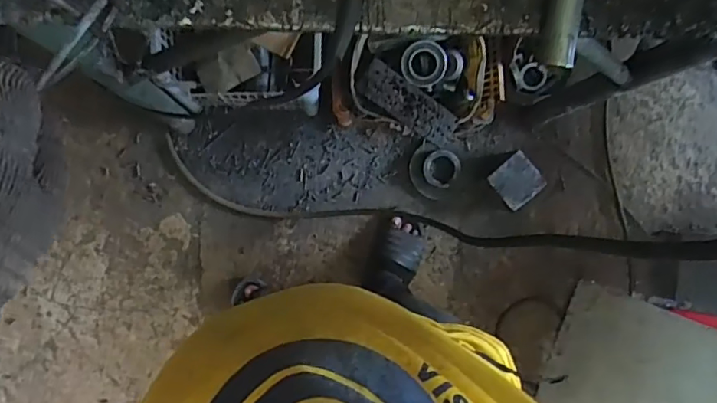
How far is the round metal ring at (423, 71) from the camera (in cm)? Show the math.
Edge pixels: (423, 39), (423, 88)
Actual size ≈ 9.5 cm
Size in pixels = 88 − 39 = 49 px
Focal length ≈ 550 px
Distance from the camera = focal length × actual size / size in pixels = 550 × 9.5 / 49 = 106.6 cm
